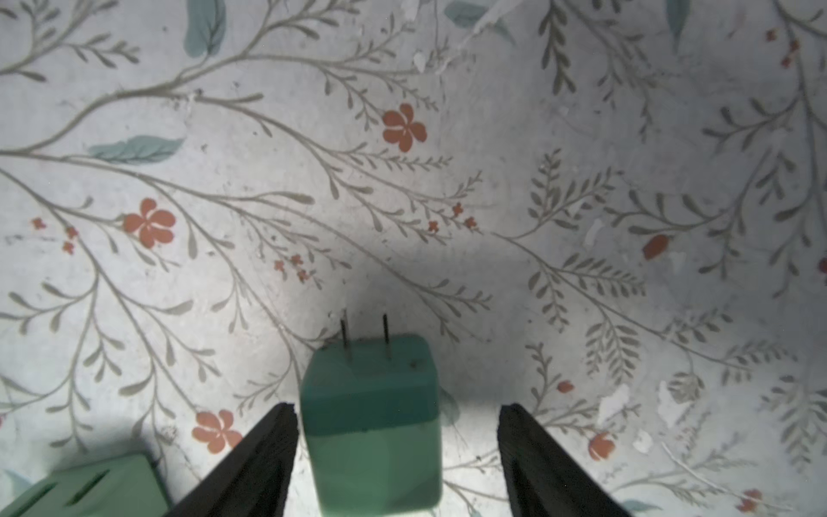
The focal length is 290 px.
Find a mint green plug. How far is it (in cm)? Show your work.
Pixel: (371, 420)
Edges: (300, 418), (439, 414)
Size in the image = √((439 − 300)² + (418 − 414)²) = 139 px
Actual size ≈ 3.9 cm
Depth = focal length × actual size / size in the image = 290 × 3.9 / 139 = 8.1 cm
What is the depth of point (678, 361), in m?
0.119
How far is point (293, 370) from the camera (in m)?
0.107
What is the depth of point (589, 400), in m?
0.119
